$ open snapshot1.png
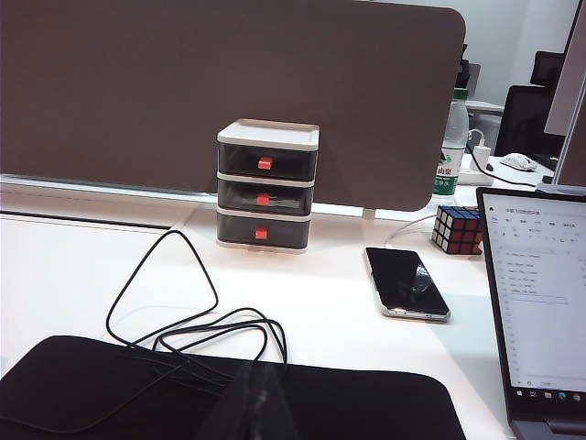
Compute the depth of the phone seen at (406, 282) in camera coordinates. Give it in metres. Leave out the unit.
0.511
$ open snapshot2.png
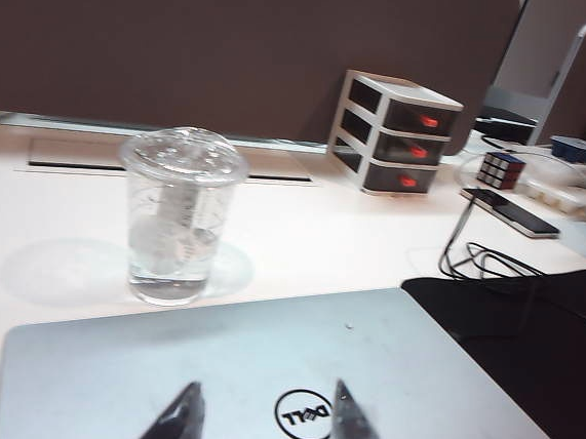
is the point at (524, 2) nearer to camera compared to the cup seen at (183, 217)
no
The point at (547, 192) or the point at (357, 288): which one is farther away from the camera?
point at (547, 192)
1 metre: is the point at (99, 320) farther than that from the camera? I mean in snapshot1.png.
no
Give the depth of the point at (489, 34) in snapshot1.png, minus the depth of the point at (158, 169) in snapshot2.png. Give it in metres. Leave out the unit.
2.319
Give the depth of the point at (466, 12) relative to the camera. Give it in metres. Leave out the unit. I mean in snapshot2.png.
0.799
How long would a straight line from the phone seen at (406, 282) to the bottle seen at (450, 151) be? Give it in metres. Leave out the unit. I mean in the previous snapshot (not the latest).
0.399
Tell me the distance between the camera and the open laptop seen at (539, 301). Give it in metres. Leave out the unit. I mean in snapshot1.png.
0.361
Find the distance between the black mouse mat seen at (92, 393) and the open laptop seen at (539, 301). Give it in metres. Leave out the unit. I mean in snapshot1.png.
0.371
